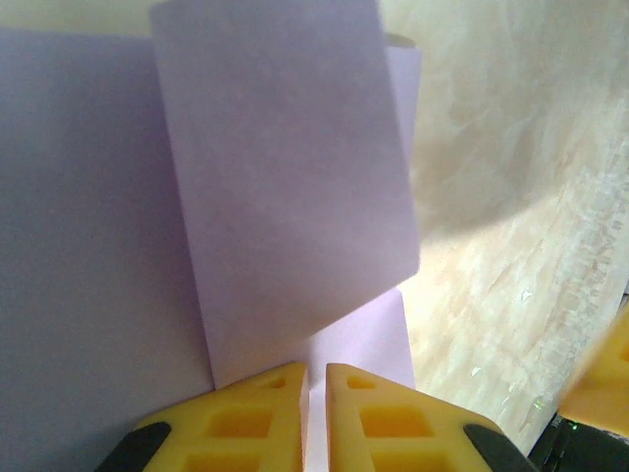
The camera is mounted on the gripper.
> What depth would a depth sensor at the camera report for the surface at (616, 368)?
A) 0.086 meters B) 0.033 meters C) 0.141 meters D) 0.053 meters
A
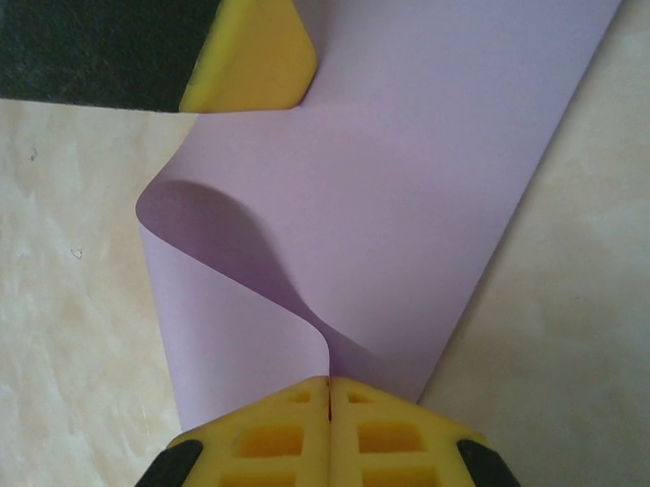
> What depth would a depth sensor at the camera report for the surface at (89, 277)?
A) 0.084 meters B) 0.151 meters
B
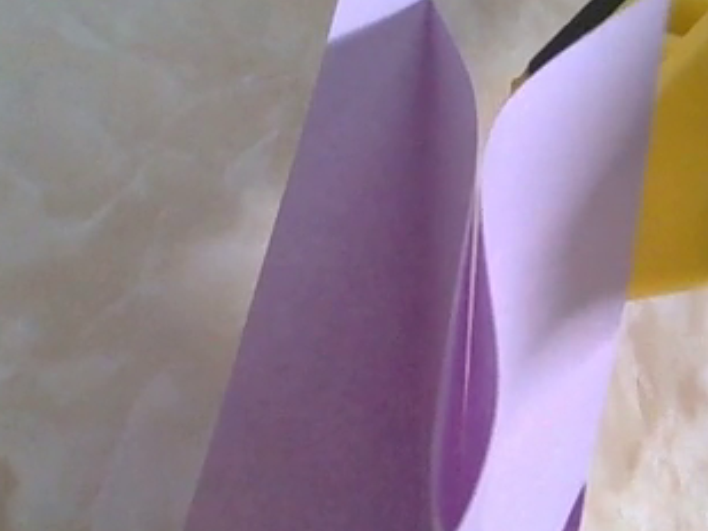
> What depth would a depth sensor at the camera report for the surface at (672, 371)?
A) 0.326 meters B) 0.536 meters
A
